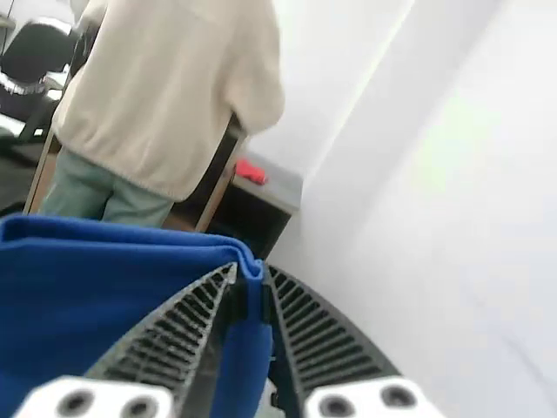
1. Let me know the depth of the spot at pixel (317, 146). Answer in centimeters. Roughly is fine. Tell me briefly.
Roughly 174cm from the viewpoint.
2. As seen in the photo, which lies farther from the camera: the spot at pixel (358, 223) or the spot at pixel (315, 336)? Tell me briefly.
The spot at pixel (358, 223), by depth.
3. The spot at pixel (369, 79) vs the spot at pixel (420, 34): how much deeper into the scene is the first, in centimeters? Roughly is fine. Tell me briefly.
Close to 25cm.
4. What's the camera depth reading for the spot at pixel (178, 332), in centimeters? Roughly is fine. Answer in a sentence.
It's roughly 9cm from the lens.
5. Estimate depth: the spot at pixel (513, 294). Answer in centimeters. Roughly is fine. Tell me briefly.
Somewhere near 67cm.
6. Taking depth into account, what's the distance between the spot at pixel (420, 34) and the spot at pixel (369, 79), in centimeters? Roughly is fine. Tell me briefly.
roughly 29cm
7. Using depth, how far is the spot at pixel (178, 332) from the spot at pixel (315, 336), in centimeters? Roughly is fine. Tell me briefly.
3cm or so.
